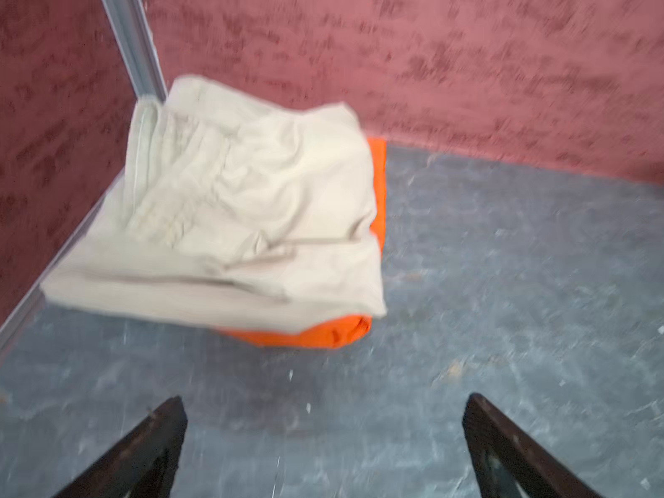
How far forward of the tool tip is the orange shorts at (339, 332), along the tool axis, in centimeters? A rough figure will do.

14 centimeters.

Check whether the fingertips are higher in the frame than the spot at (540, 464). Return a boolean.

True.

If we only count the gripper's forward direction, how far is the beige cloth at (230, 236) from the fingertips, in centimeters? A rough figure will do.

17 centimeters.

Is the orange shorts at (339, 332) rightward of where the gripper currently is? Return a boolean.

True

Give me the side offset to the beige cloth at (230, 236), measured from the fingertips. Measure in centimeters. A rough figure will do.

Left by 8 centimeters.

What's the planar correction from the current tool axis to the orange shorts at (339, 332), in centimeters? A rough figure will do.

Right by 2 centimeters / down by 9 centimeters.

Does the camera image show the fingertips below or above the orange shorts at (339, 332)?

Below.

